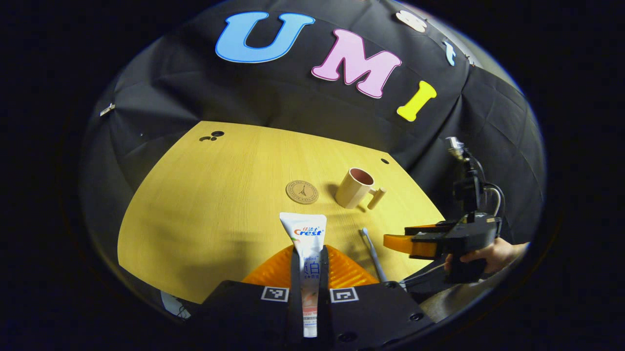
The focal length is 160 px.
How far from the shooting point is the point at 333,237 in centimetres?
33.9

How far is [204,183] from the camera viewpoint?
330mm

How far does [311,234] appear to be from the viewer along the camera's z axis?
125 millimetres

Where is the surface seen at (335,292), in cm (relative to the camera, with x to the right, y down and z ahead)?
(1.3, 6.9, 6.3)

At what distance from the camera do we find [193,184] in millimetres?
311

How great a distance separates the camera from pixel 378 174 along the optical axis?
671 millimetres

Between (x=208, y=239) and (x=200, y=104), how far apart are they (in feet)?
2.002

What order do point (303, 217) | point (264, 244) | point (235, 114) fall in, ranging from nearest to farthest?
point (303, 217), point (264, 244), point (235, 114)

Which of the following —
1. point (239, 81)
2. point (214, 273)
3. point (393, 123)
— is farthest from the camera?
point (393, 123)

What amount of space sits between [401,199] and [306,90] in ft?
2.099

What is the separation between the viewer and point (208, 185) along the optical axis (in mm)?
331

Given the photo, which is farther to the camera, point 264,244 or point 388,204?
point 388,204

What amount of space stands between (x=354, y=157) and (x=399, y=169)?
0.339 m

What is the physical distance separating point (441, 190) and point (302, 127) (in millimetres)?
961

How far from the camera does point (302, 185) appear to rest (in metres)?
0.451

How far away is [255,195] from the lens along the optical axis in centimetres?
36.6

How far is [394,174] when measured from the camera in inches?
29.39

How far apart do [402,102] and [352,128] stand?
1.088ft

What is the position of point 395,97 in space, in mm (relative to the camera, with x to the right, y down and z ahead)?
(408, -466, 592)

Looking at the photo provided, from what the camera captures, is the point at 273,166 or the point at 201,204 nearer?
the point at 201,204

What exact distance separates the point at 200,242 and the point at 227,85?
611mm

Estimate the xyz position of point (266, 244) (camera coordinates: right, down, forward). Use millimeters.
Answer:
(-90, 144, 275)

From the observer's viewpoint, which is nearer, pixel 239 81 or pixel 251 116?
pixel 239 81
